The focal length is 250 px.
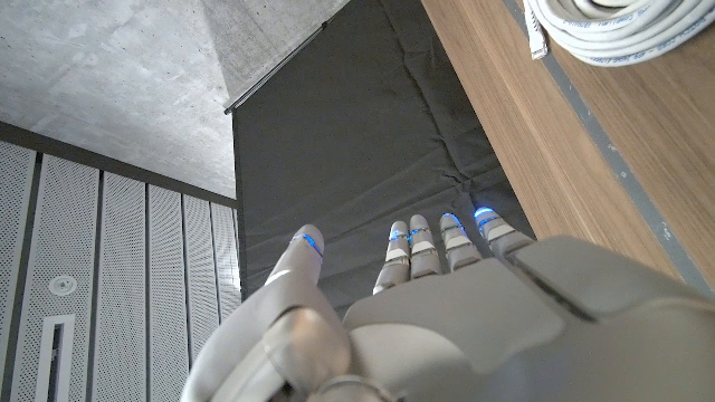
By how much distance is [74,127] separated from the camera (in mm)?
1114

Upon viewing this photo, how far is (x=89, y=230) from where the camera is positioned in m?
1.124

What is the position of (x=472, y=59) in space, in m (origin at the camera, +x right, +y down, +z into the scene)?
(0.206, -0.257, 0.451)

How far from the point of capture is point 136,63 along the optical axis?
935 millimetres

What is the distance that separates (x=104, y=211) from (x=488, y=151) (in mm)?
1656

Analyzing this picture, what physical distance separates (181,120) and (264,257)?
33.90 inches

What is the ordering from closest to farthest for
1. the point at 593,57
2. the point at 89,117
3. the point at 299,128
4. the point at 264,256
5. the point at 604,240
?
the point at 593,57, the point at 604,240, the point at 264,256, the point at 299,128, the point at 89,117

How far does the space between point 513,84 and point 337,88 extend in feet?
2.140

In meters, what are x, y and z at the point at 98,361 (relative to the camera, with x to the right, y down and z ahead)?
(-1.055, 0.552, 1.006)

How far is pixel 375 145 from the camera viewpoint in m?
0.750

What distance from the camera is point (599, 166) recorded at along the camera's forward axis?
0.239 m

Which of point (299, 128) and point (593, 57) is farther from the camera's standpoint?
point (299, 128)

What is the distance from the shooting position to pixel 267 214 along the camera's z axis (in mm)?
909

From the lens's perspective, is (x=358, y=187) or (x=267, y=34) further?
(x=267, y=34)

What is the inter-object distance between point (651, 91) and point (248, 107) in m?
1.258

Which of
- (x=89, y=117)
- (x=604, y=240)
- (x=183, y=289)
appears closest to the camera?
(x=604, y=240)

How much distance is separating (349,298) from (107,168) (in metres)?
1.455

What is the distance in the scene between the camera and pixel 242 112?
3.786ft

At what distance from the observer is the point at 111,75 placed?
95.3 cm

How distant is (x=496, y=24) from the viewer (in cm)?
32.9

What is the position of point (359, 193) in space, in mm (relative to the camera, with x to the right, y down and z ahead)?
(1, -55, 748)

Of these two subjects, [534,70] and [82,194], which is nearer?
[534,70]

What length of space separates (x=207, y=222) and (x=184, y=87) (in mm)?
892
